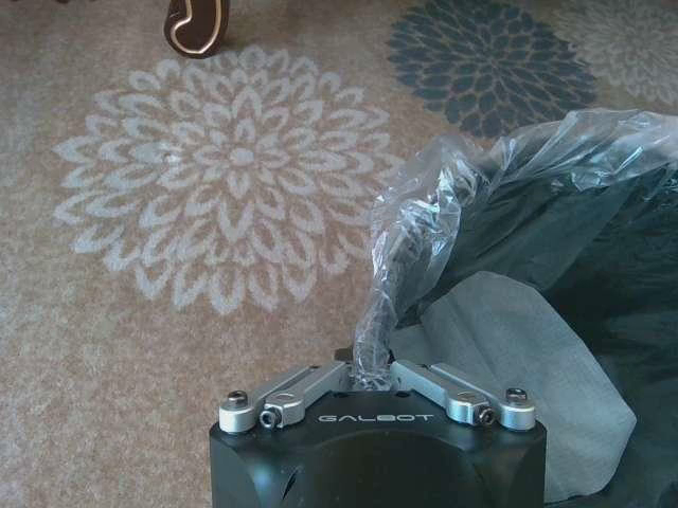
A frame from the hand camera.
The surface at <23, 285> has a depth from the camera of 17.5in.
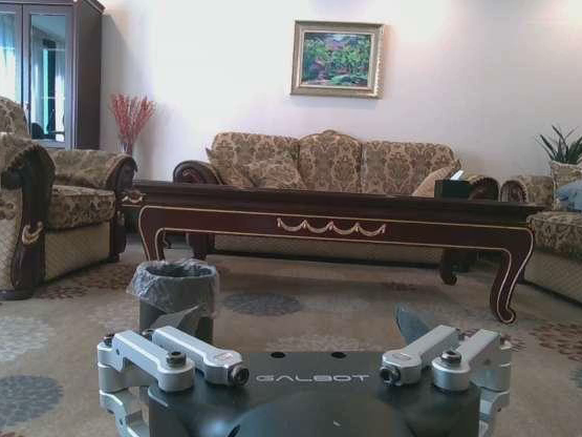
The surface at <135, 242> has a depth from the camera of 124.0in.
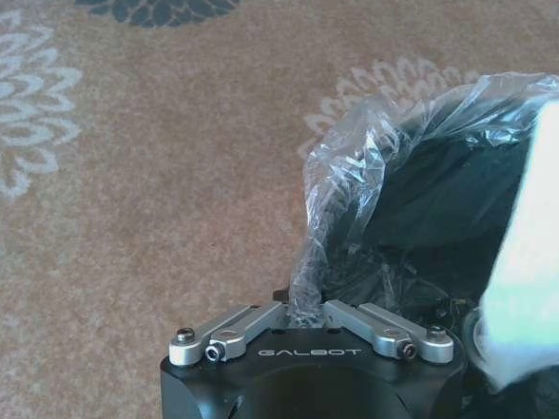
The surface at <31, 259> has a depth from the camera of 16.6in.
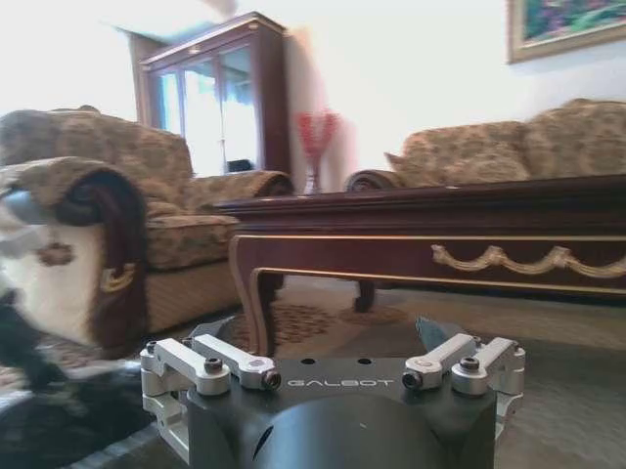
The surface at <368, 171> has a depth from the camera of 84.0in.
